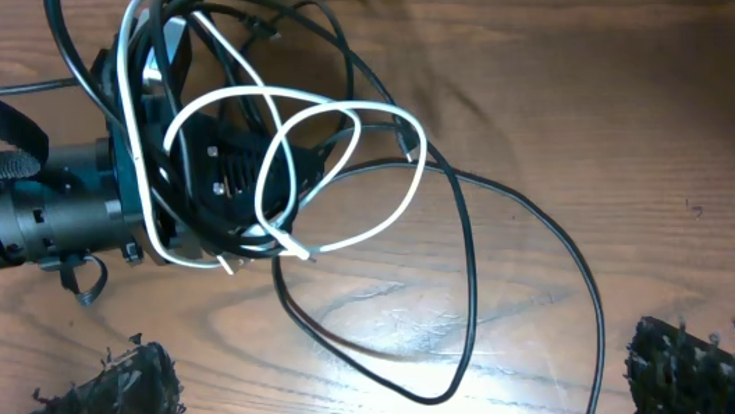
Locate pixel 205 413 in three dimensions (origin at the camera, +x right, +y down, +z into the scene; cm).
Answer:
(-13.4, 17.1, 38.0)

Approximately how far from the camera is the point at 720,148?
0.282m

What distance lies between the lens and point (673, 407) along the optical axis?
7.2 centimetres

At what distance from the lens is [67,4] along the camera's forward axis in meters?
0.445

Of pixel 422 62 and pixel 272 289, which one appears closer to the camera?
pixel 422 62

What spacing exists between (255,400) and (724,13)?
1.447 feet

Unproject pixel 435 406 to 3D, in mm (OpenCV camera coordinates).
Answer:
(50, 145, 326)

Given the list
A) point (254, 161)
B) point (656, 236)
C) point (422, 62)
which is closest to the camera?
point (254, 161)

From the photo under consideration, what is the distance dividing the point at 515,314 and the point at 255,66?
28.6 cm

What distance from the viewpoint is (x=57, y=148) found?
218 millimetres

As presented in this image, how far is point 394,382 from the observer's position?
1.102 ft

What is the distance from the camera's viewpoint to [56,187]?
20.9cm

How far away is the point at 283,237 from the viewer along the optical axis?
0.236 m

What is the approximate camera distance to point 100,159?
0.709 feet

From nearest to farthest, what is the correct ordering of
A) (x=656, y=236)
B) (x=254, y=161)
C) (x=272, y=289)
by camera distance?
(x=254, y=161), (x=656, y=236), (x=272, y=289)

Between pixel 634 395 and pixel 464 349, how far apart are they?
24.8 centimetres

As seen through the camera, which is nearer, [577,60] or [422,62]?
[577,60]

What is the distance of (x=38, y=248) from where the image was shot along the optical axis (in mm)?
215

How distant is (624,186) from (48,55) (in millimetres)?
522

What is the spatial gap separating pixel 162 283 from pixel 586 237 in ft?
1.130

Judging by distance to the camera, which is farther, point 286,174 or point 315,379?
point 315,379

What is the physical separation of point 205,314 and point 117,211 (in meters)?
0.191

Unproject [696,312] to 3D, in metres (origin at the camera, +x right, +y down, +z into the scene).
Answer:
(0.215, 0.069, 0.281)
